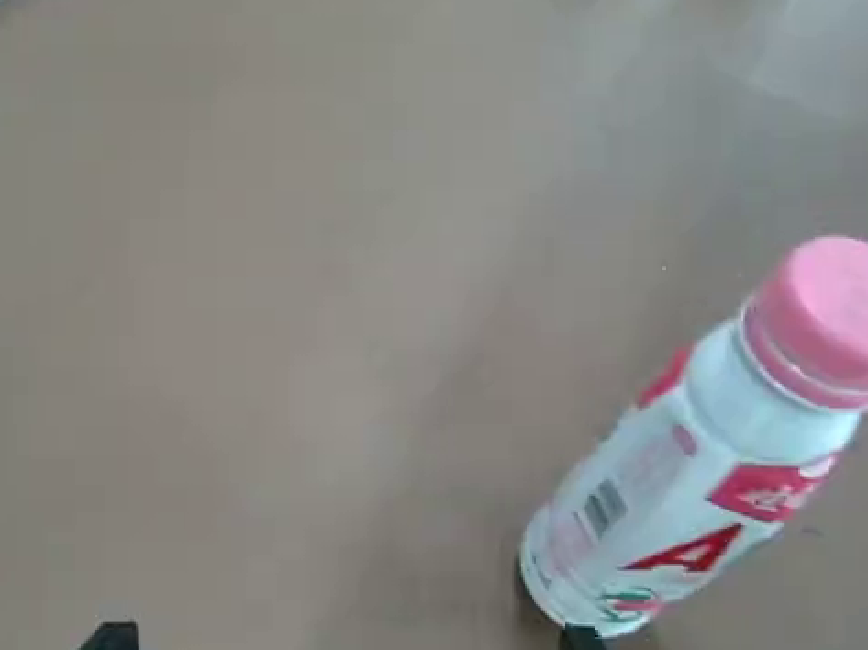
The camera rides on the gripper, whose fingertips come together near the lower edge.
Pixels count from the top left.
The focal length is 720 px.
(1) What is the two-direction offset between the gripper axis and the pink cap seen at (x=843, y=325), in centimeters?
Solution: right: 11.2 centimeters, then up: 6.7 centimeters
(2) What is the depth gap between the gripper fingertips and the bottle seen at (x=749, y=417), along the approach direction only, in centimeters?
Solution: 3.8 centimeters
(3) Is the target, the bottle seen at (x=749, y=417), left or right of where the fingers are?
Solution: right
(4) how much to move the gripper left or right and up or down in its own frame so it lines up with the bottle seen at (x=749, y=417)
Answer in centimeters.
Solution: right: 10.2 centimeters, then up: 4.3 centimeters
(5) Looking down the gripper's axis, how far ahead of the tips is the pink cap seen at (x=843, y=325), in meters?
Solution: 0.018 meters
